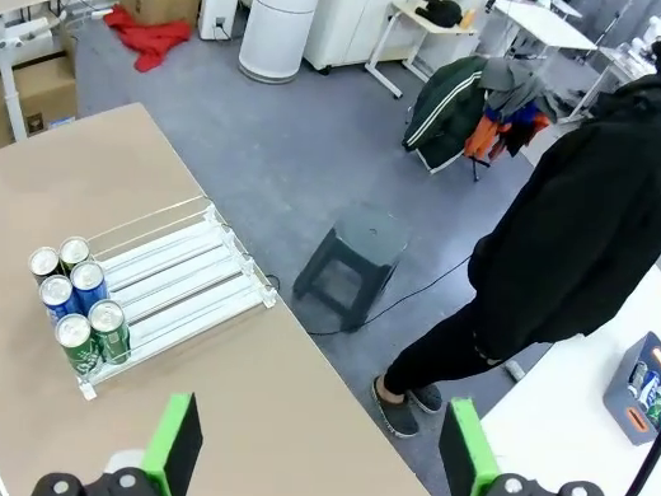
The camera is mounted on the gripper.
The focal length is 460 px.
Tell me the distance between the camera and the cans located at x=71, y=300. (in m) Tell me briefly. Looks like 0.60m.
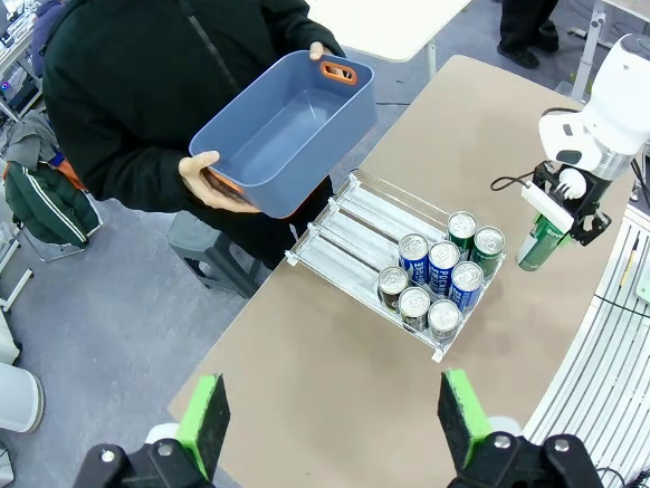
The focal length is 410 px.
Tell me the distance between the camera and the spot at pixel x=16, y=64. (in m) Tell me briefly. Looks like 3.68m.
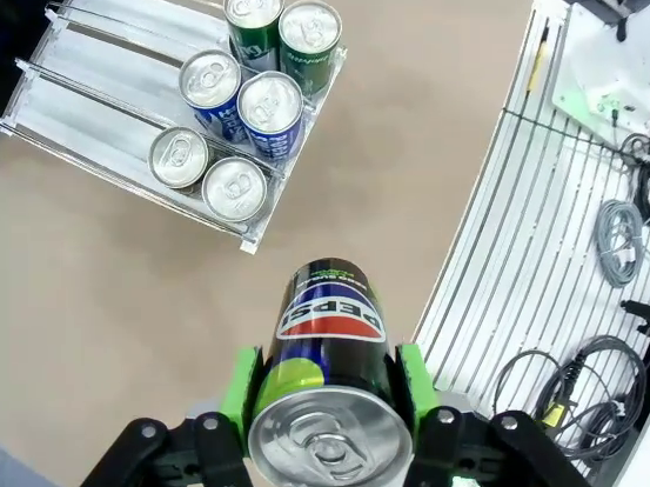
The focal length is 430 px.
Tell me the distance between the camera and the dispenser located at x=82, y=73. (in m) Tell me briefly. Looks like 0.43m.
